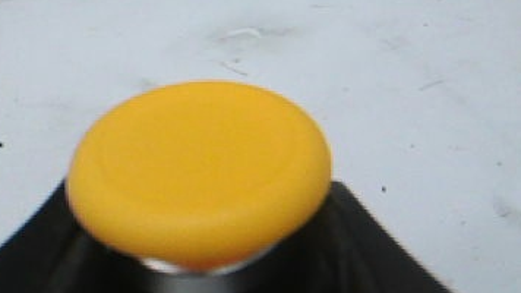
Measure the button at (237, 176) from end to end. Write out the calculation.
Physical size ≈ 3.8 cm
Edge pixels: (68, 176), (330, 176)
Size in the image = 330 - 68 = 262 px
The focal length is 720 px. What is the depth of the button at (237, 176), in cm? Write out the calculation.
Depth = focal length · physical size / size in the image = 720 · 3.8 / 262 = 10.4 cm
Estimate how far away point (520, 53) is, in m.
0.237
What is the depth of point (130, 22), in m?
0.255
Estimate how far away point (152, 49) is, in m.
0.242
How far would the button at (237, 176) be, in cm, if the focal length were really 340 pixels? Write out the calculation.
Depth = focal length · physical size / size in the image = 340 · 3.8 / 262 = 4.9 cm
